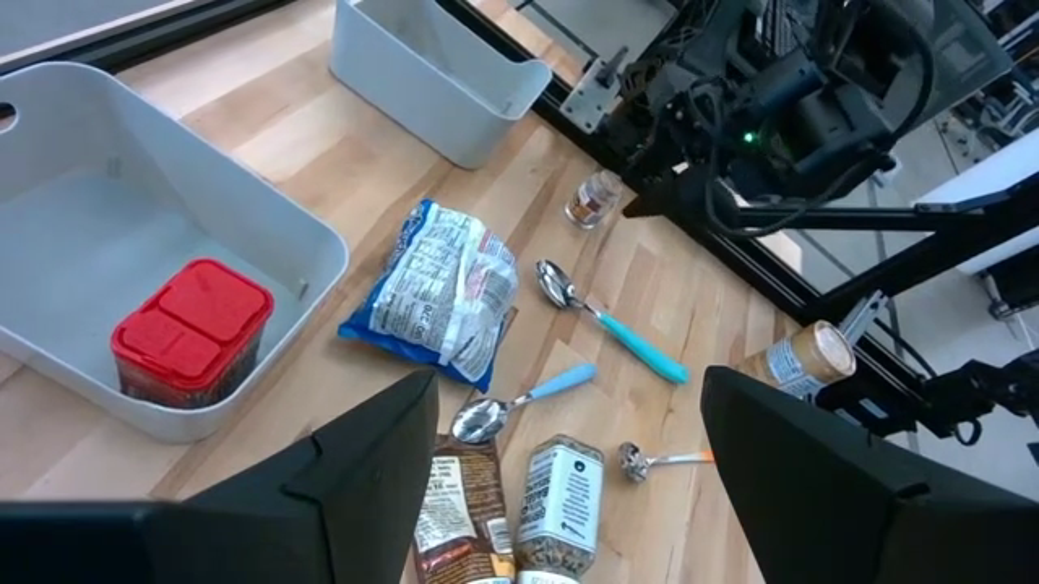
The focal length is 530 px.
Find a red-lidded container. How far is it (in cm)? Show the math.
Position in the image: (185, 341)
Endpoints: (151, 297), (237, 383)
Apparent size = √((237 - 151)² + (383 - 297)²) = 122 px
True size ≈ 5.8 cm
Distance from the camera = focal length · true size / apparent size = 530 · 5.8 / 122 = 25.2 cm
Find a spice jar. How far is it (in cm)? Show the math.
Position in the image: (557, 536)
Endpoints: (523, 507), (597, 515)
Apparent size = √((597 - 523)² + (515 - 507)²) = 74 px
True size ≈ 5.2 cm
Distance from the camera = focal length · true size / apparent size = 530 · 5.2 / 74 = 37.2 cm
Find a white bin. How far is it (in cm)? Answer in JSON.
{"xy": [127, 201], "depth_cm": 34.6}
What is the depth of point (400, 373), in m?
0.390
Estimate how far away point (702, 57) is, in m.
0.545
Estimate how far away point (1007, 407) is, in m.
0.675
